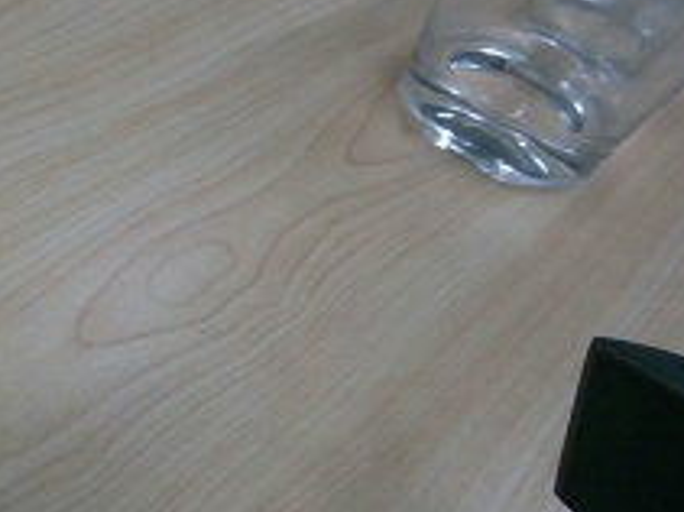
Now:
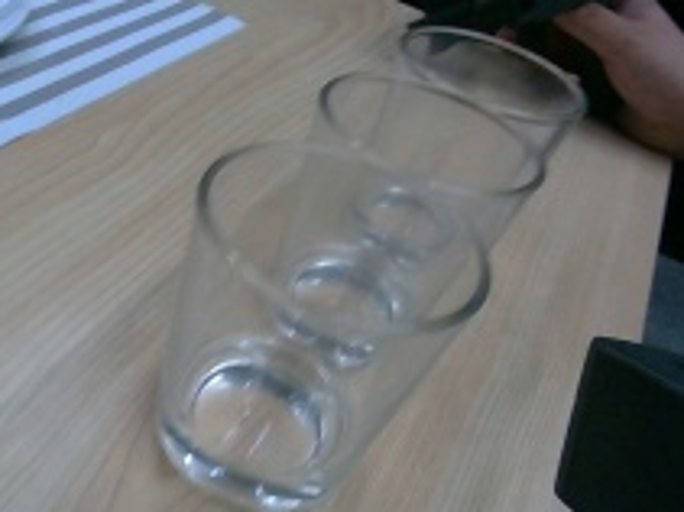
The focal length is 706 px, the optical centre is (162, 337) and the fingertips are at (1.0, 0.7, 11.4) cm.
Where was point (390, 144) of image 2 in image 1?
out of view
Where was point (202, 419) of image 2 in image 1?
[460, 80]
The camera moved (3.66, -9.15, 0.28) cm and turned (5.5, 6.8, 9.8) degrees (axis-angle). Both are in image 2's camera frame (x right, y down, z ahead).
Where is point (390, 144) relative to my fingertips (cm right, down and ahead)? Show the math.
Same point in image 1: out of view, so can't triangulate
Estimated depth ≈ 26.6 cm
Right of the camera = (x − centre x) × depth / focal length = (390 − 162) × 26.6 / 706 = 8.6 cm
Down from the camera = (y − centre y) × depth / focal length = (144 − 337) × 26.6 / 706 = -7.3 cm
Offset = (right, down, depth) − fingertips = (8.6, -7.3, 26.6) − (1.0, 0.7, 11.4) = (7.6, -8.0, 15.2) cm
Is that point where the fingertips would close? no
